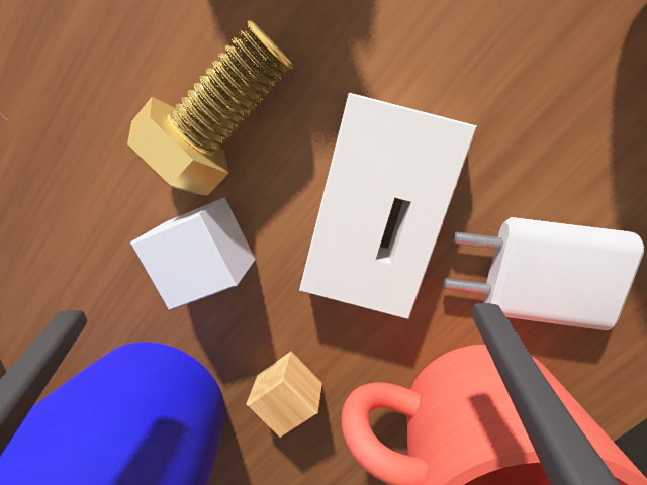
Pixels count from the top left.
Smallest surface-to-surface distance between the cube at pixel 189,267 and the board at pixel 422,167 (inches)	0.9 in
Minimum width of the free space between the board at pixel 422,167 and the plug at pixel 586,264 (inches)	0.3 in
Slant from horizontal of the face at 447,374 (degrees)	85°
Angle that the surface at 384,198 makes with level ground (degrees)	0°
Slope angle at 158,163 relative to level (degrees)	1°
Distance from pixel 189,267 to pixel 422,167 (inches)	3.4 in
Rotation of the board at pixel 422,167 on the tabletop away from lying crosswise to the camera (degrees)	76°
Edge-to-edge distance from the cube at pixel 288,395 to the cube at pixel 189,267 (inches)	1.8 in
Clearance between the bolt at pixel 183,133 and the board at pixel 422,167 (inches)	0.8 in
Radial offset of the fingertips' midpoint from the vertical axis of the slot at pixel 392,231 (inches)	1.3 in
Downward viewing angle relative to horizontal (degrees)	71°
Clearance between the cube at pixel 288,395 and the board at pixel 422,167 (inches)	1.5 in
